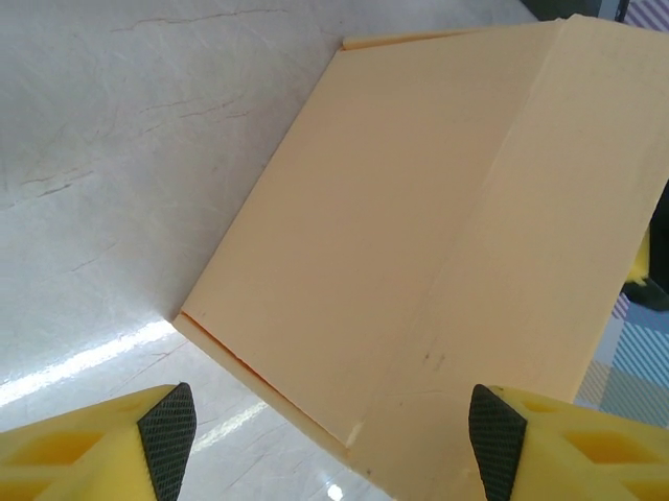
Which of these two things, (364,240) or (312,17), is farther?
(312,17)

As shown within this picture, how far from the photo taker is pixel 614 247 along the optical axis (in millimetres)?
114

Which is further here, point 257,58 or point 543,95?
point 257,58

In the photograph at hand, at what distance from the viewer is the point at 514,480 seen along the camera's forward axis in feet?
0.238

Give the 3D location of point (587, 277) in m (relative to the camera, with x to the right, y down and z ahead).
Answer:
(0.072, 0.007, 0.112)

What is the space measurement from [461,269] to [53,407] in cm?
15.1

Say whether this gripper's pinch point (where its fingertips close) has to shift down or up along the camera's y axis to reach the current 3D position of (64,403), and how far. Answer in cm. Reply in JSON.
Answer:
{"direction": "down", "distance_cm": 2.1}

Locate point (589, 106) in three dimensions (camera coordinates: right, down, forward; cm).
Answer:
(7.8, -4.3, 12.1)

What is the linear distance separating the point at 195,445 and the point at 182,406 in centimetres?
13.4

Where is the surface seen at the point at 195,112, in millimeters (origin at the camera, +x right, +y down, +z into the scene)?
(-51, -54, 156)

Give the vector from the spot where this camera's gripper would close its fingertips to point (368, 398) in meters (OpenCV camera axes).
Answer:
(0.010, 0.004, 0.016)

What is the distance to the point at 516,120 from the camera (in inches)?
4.84

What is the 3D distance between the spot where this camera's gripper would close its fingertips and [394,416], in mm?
23

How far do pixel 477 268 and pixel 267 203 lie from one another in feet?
0.306

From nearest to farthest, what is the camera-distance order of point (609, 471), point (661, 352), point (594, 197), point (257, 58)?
point (609, 471) < point (594, 197) < point (257, 58) < point (661, 352)

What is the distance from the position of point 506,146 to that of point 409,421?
0.274 feet

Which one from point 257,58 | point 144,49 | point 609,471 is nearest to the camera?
point 609,471

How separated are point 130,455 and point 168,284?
0.109 metres

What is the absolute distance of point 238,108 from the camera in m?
0.168

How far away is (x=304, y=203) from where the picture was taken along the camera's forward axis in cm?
15.6

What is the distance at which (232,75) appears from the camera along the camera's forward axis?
0.163 meters

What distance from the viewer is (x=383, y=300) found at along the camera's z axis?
4.64 inches

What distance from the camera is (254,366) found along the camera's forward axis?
0.437ft

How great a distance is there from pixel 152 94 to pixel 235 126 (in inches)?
1.39

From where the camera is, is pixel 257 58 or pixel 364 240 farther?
pixel 257 58

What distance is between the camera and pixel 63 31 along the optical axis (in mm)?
122

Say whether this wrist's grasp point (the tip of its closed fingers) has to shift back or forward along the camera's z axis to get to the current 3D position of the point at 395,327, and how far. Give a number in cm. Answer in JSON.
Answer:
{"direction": "forward", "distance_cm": 2.0}
